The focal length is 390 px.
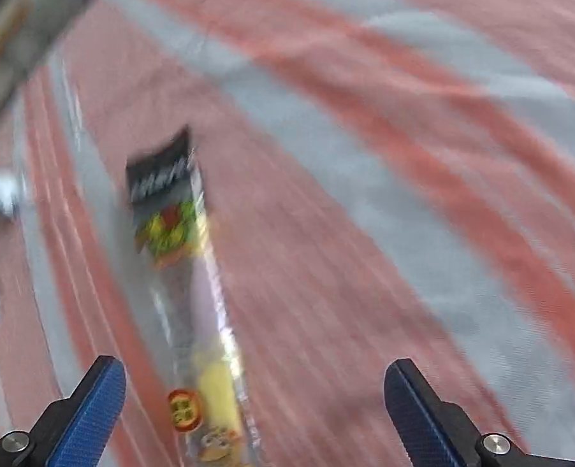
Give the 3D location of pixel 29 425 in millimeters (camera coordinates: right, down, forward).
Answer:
(-179, 134, 209)

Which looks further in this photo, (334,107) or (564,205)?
(334,107)

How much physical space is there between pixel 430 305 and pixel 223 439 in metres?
0.09

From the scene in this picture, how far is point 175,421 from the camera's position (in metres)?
0.14

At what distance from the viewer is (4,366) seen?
0.24m

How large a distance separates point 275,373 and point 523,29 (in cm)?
18.8

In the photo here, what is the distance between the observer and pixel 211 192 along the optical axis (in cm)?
19.1

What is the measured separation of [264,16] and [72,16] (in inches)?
95.29

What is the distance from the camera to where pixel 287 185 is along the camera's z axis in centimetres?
17.2

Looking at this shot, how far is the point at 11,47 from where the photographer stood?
6.141ft

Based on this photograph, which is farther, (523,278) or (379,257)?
(379,257)

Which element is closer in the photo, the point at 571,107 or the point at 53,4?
the point at 571,107

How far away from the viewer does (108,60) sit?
0.984 ft

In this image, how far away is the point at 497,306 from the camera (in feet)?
0.39

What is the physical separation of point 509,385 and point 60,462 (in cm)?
12.9

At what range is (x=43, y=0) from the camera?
1.81 meters

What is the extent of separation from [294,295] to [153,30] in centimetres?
25.3

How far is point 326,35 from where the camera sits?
19.0 centimetres

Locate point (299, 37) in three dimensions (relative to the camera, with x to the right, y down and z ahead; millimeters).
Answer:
(9, -107, 198)

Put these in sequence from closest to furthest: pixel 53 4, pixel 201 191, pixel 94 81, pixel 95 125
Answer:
pixel 201 191
pixel 95 125
pixel 94 81
pixel 53 4

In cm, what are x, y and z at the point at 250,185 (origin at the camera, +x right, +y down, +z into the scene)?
(-1.7, -2.2, 18.1)

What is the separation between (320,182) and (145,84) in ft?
0.55

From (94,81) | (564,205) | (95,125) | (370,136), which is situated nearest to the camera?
(564,205)
